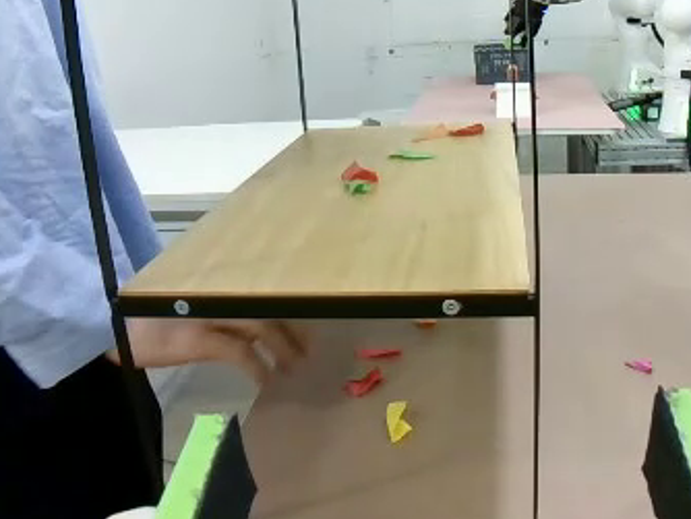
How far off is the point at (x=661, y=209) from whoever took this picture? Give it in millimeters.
About 897 millimeters
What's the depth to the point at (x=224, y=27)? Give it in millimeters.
About 2913 millimeters
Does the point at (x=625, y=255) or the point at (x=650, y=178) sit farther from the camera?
The point at (x=650, y=178)
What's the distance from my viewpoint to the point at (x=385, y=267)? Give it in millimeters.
About 354 millimeters
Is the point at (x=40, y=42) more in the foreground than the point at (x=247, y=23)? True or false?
True
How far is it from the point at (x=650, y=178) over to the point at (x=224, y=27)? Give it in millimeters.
About 2264 millimeters
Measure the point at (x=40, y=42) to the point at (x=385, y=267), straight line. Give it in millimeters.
About 335 millimeters
